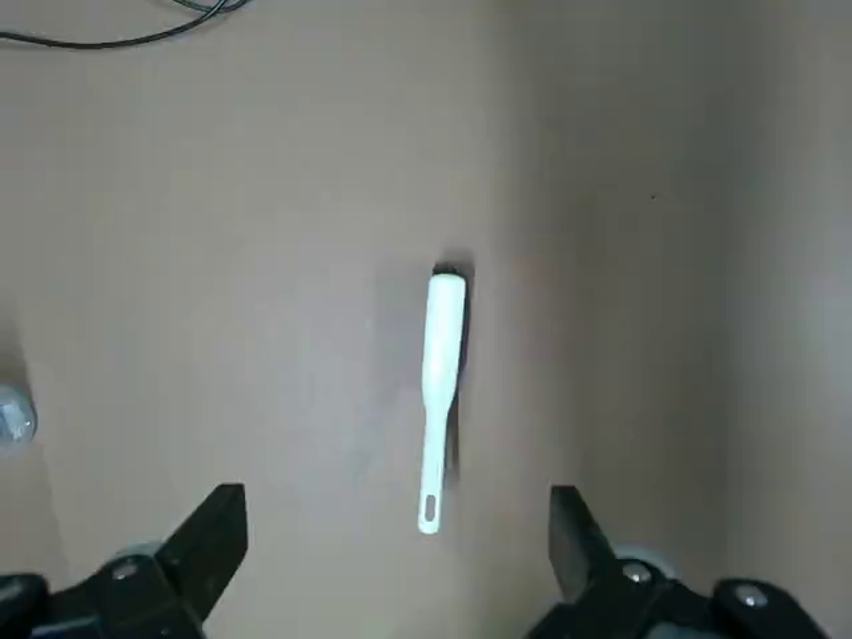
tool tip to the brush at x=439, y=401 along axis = 40 centimetres
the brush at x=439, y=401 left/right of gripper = Right
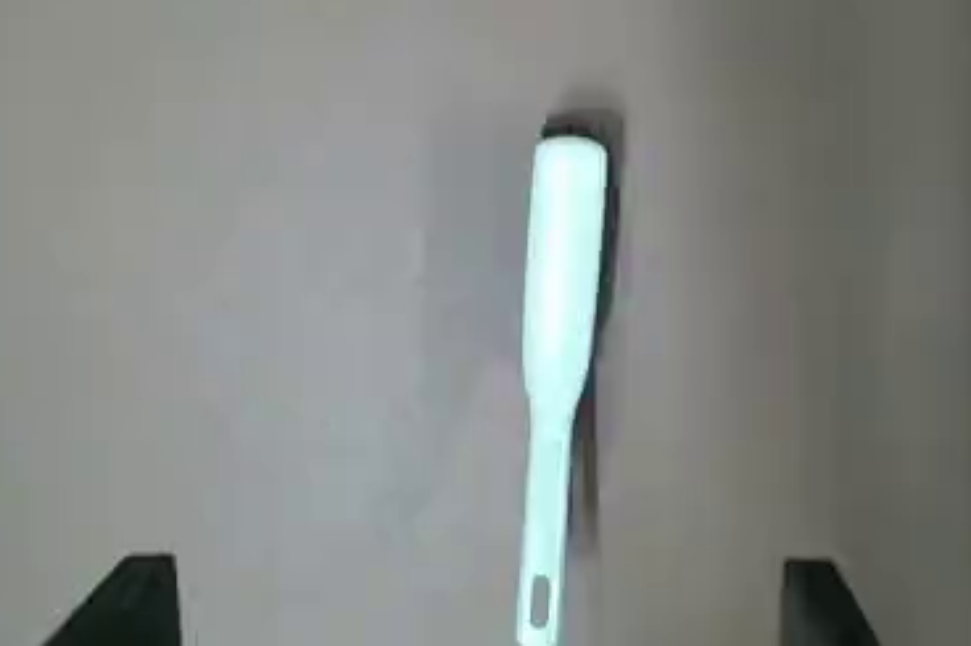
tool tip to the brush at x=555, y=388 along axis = 40 centimetres
